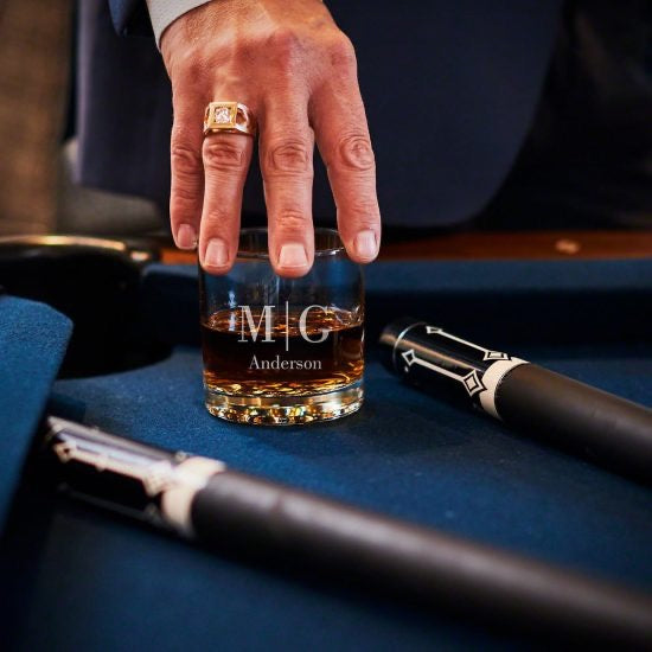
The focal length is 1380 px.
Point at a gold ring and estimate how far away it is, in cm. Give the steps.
Pixel: (229, 119)
Edges: (204, 116), (255, 122)
Span in the image = √((255 − 204)² + (122 − 116)²) = 51 px
Physical span ≈ 2.5 cm
Distance = focal length × physical span ÷ span in the image = 1380 × 2.5 ÷ 51 = 67.6 cm
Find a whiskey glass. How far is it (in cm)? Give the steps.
Pixel: (282, 337)
Edges: (266, 422), (315, 230)
Span in the image = √((315 − 266)² + (422 − 230)²) = 198 px
Physical span ≈ 9.8 cm
Distance = focal length × physical span ÷ span in the image = 1380 × 9.8 ÷ 198 = 68.3 cm
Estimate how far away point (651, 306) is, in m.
0.833
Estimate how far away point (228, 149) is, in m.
0.670
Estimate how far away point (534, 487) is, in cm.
61.5
